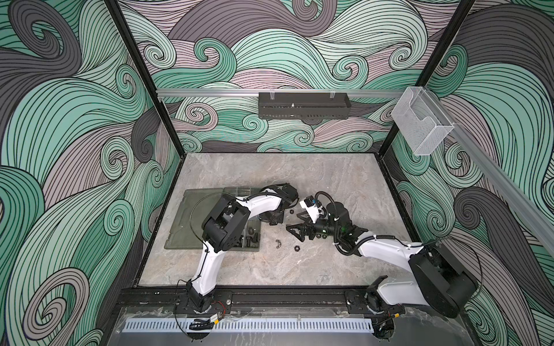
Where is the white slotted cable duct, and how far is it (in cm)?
(220, 325), 71.0 cm
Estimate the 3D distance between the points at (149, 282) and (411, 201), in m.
1.198
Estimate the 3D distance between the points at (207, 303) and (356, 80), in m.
1.049
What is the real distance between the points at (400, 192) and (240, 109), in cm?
94.1
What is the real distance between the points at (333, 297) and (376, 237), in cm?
35.4
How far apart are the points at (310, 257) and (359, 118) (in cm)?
74.1
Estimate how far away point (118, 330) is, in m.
0.698
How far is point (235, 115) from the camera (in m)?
1.101
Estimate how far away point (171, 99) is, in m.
1.010
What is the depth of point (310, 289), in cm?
78.7
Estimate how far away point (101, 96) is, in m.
0.691
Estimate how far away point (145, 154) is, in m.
0.929
